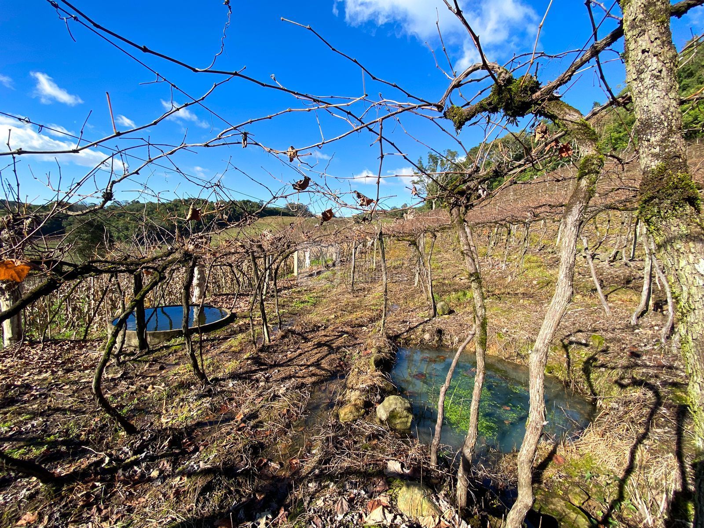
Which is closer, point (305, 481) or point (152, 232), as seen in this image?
point (305, 481)

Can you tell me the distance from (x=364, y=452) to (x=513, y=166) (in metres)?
3.60

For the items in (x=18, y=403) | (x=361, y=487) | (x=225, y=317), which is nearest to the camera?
(x=361, y=487)

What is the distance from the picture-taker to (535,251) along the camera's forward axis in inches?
583

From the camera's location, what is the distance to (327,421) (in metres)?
4.27

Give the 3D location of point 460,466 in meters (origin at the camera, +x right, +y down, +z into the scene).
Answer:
(1.03, 1.94, 2.67)

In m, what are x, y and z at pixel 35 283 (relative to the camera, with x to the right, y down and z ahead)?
(-10.89, 0.67, 9.59)

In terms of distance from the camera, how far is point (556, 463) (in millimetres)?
3537

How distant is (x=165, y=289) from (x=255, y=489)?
8.46 metres

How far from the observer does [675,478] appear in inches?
107

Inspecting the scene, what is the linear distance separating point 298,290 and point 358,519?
11553 mm

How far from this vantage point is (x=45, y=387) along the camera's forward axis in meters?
5.07

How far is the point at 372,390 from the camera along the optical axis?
195 inches

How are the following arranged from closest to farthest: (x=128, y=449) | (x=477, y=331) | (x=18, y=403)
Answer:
(x=477, y=331)
(x=128, y=449)
(x=18, y=403)

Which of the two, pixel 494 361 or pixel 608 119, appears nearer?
pixel 608 119

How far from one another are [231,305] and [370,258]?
12.5 metres

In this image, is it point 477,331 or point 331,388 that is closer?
point 477,331

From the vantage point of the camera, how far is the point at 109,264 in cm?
340

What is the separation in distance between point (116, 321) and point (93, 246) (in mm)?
2017

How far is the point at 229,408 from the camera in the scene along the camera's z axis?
452 centimetres

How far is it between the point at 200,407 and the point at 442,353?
18.2 feet

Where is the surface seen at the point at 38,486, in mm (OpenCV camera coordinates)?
(-3504, 2483, 3107)

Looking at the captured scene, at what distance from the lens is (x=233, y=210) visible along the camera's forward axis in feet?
21.4
